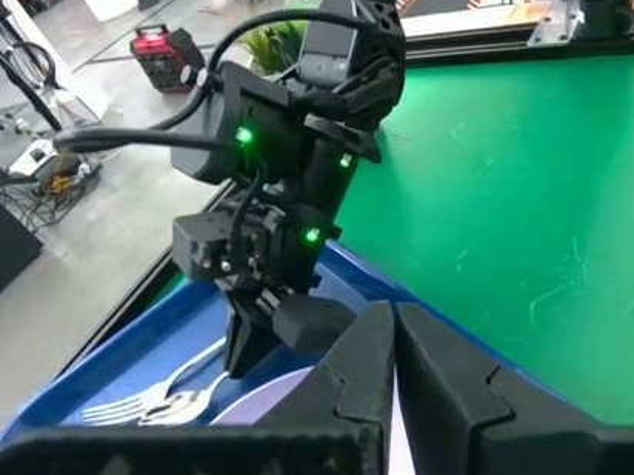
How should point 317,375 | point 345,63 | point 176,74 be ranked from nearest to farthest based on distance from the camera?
1. point 317,375
2. point 345,63
3. point 176,74

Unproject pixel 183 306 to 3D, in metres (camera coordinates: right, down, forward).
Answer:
(-0.133, 0.070, 0.513)

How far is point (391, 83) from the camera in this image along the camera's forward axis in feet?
1.145

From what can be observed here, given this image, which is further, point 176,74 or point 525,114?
point 176,74

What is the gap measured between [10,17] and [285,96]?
3827mm

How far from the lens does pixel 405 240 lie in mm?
493

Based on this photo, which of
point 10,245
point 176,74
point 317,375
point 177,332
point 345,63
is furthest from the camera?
point 176,74

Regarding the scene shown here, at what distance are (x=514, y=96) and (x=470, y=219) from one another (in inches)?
8.35

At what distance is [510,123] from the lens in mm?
558

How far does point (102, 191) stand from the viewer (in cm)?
314.0

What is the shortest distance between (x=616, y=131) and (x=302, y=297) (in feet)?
1.209

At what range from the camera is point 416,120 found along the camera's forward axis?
2.091ft

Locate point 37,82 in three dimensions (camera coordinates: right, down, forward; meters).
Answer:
(-1.951, -1.090, 3.595)

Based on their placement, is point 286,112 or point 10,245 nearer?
point 286,112

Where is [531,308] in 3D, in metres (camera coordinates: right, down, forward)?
(0.169, 0.056, 0.382)

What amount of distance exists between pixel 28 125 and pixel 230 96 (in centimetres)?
419.6

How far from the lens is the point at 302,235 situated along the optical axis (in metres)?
0.374

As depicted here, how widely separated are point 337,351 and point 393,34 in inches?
12.34

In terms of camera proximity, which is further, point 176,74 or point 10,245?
point 176,74

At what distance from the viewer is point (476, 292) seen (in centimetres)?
41.4

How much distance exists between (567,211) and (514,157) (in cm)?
10.2

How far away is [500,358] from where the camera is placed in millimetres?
346

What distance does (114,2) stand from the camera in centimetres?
572.0
